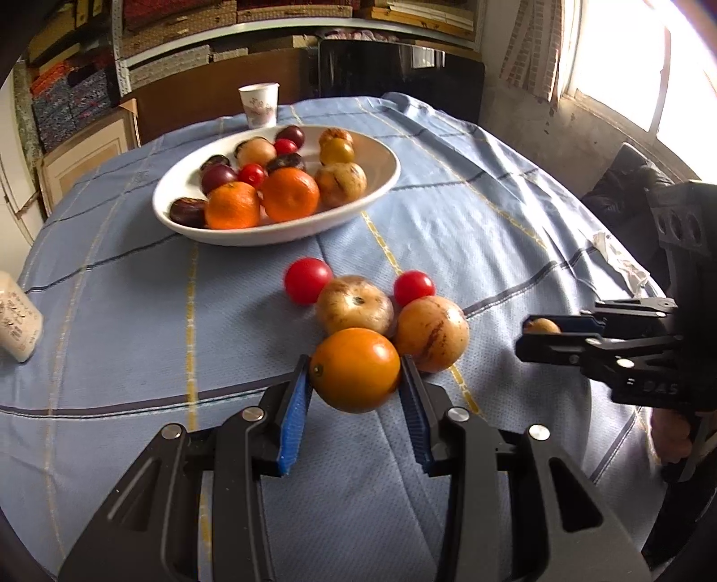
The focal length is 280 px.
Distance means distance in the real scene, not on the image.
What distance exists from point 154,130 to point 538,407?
4.886 feet

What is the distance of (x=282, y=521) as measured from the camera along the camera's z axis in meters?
0.097

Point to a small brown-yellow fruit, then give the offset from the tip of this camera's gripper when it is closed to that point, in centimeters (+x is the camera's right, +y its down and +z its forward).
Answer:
(542,326), offset (11.5, -1.6, 0.9)

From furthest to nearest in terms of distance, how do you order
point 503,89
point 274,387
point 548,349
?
point 503,89 → point 548,349 → point 274,387

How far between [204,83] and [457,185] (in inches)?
48.40

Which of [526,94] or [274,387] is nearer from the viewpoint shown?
[274,387]

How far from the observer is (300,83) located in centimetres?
98.7

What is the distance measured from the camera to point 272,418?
7.8cm

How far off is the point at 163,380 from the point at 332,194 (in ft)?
0.621

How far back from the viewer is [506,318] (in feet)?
0.609

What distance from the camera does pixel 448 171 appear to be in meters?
0.332

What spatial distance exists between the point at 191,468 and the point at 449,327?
0.131 m

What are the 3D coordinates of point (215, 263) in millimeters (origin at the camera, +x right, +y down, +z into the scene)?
(-114, -26, 205)

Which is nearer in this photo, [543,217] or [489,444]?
[489,444]

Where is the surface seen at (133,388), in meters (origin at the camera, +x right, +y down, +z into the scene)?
(-0.148, 0.062, 0.132)

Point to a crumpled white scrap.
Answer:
(621, 260)

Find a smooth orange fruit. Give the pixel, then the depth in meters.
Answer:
(355, 370), 0.103 meters

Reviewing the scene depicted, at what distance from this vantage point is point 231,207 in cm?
18.1

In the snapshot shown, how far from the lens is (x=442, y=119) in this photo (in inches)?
19.23

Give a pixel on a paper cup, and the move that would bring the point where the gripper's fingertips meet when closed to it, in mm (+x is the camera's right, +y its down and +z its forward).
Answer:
(259,105), offset (-170, -372, 255)

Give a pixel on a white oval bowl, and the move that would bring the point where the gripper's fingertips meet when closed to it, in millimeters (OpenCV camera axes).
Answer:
(381,188), offset (22, -121, 80)

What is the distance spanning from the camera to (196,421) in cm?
12.7
